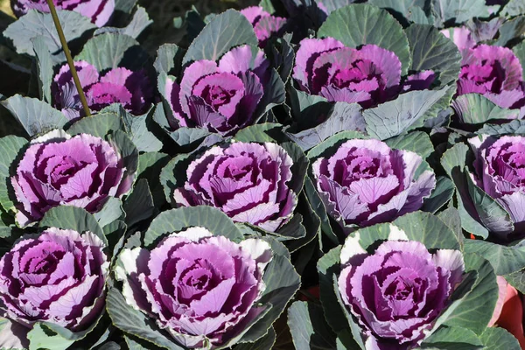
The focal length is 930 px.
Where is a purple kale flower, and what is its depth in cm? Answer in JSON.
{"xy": [196, 284], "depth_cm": 91.1}
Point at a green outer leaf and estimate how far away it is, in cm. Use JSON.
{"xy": [192, 220], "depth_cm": 97.3}
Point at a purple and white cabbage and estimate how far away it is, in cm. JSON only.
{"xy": [352, 73], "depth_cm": 110.7}
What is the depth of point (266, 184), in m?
0.976
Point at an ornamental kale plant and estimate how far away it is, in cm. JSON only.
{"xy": [68, 174], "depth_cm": 100.8}
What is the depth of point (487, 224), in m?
1.054
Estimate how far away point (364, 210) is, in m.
1.002
